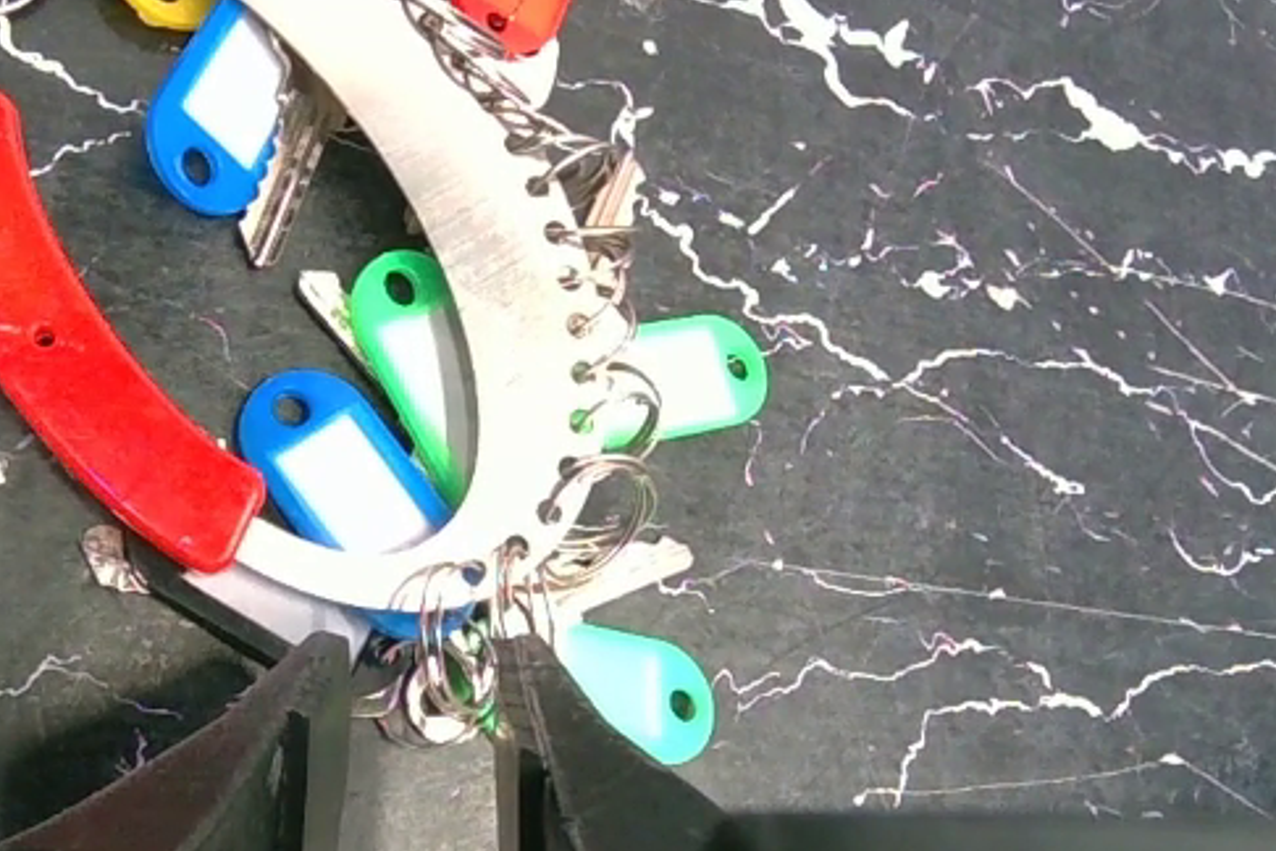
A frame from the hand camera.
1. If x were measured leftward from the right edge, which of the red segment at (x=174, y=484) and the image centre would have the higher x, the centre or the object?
the object
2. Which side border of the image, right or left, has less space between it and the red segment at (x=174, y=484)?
left
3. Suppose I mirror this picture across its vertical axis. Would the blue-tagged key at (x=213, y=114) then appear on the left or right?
right
